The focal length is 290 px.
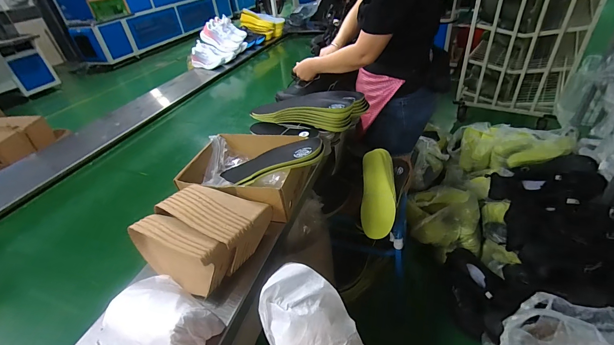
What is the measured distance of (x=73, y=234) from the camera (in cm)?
69.3

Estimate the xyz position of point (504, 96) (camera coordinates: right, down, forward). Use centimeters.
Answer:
(132.0, -50.9, 196.0)

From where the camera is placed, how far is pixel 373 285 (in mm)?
1161

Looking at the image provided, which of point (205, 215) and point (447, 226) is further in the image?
point (447, 226)

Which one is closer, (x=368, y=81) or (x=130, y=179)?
(x=130, y=179)

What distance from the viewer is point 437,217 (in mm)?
1269

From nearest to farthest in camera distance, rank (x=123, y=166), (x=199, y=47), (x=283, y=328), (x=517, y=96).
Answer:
1. (x=283, y=328)
2. (x=123, y=166)
3. (x=199, y=47)
4. (x=517, y=96)

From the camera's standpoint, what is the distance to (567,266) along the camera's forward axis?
916 millimetres

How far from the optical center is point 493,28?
1.77 m

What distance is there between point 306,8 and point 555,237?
196.2 cm

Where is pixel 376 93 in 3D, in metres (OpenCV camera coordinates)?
(0.237, -0.272, 1.004)

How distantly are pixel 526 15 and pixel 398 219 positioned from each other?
160.9cm

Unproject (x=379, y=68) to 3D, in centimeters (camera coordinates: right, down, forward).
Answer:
(24.0, -34.6, 97.6)

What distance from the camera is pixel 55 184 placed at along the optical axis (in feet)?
3.04

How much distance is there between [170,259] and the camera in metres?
0.56

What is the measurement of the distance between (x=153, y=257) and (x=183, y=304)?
0.18 metres

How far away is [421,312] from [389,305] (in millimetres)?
125

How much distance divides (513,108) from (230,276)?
2.16 meters

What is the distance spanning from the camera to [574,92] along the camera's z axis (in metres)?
1.36

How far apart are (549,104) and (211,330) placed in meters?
2.26

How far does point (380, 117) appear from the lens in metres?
1.02

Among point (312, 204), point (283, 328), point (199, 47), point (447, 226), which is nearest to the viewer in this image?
point (283, 328)

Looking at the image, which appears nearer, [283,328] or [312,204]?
[283,328]
